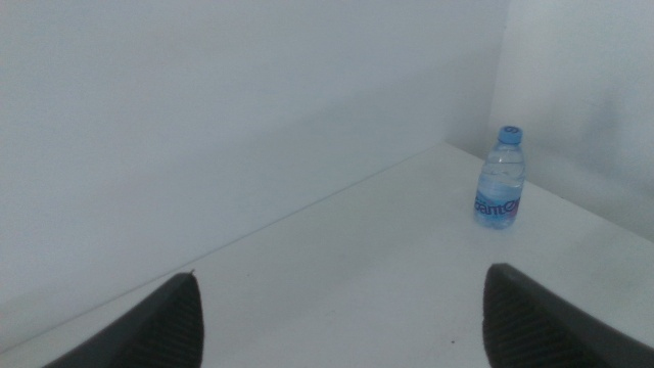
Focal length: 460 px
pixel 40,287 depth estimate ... 57 centimetres
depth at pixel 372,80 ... 76 centimetres
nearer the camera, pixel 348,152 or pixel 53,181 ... Pixel 53,181
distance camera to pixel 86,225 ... 57 centimetres
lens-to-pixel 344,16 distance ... 66 centimetres
